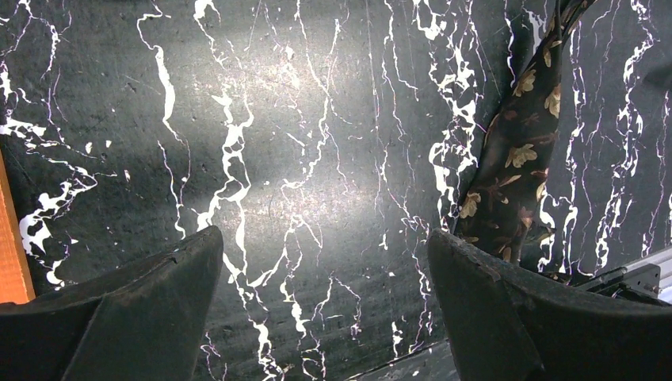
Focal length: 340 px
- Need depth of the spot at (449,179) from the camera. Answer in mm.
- Approximately 338 mm.
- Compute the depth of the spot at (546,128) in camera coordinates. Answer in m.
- Approximately 0.310 m.
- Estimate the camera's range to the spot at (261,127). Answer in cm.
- That's 26.4 cm.
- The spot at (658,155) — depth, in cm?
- It's about 45.7 cm away.
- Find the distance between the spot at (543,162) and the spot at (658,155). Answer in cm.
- The distance is about 28.9 cm.
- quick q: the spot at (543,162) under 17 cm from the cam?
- no
